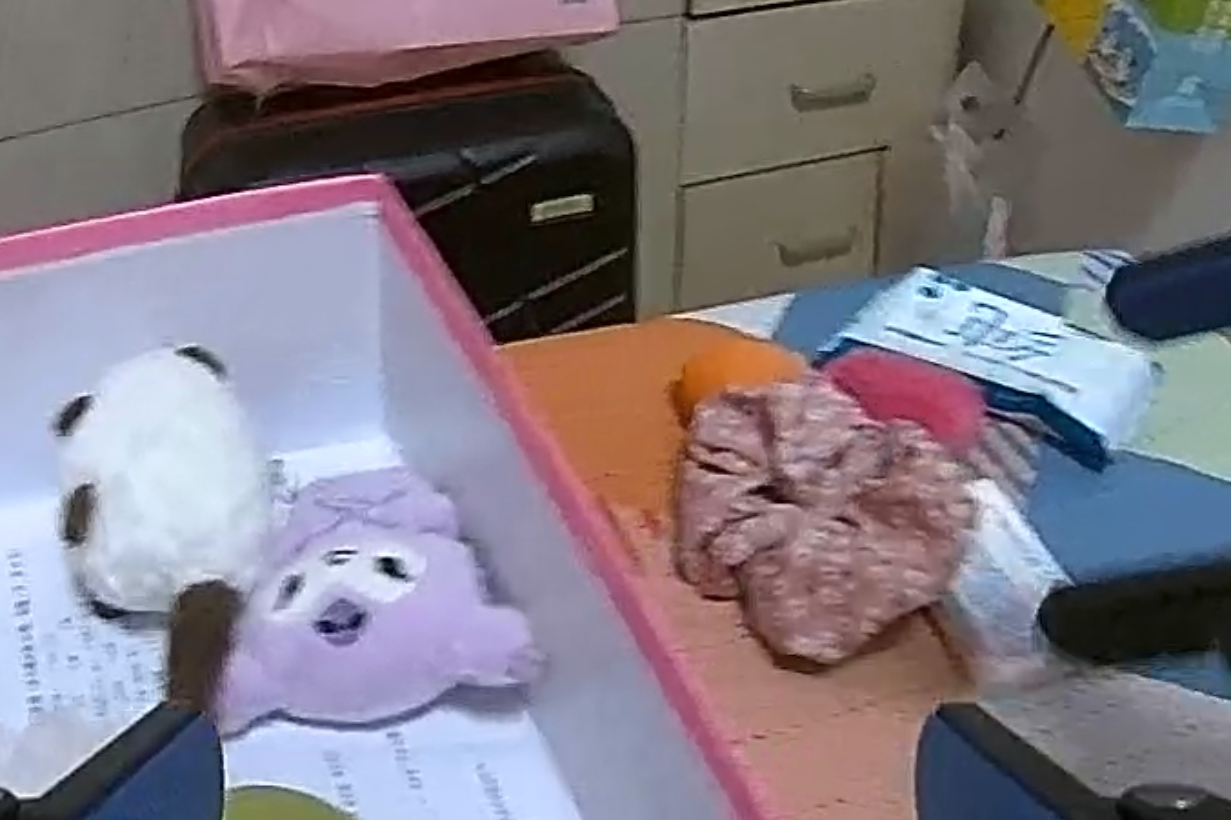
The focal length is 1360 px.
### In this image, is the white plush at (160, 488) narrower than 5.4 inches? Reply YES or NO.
YES

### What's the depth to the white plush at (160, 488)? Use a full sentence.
The distance from the camera to the white plush at (160, 488) is 15.3 inches.

